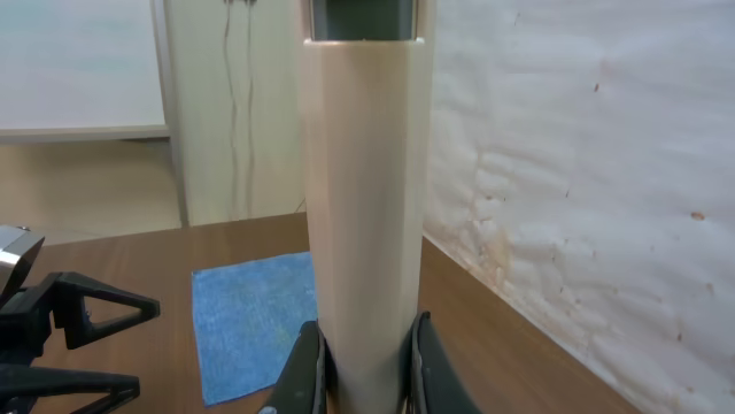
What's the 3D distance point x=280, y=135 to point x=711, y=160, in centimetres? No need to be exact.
It comes to 143 centimetres.
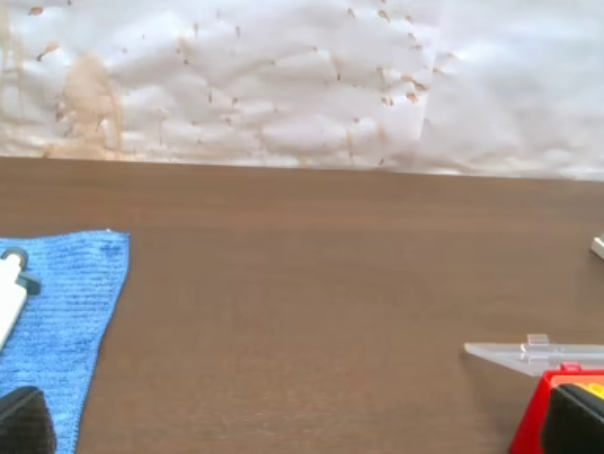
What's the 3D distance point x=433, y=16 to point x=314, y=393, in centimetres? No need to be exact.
It comes to 45 centimetres.
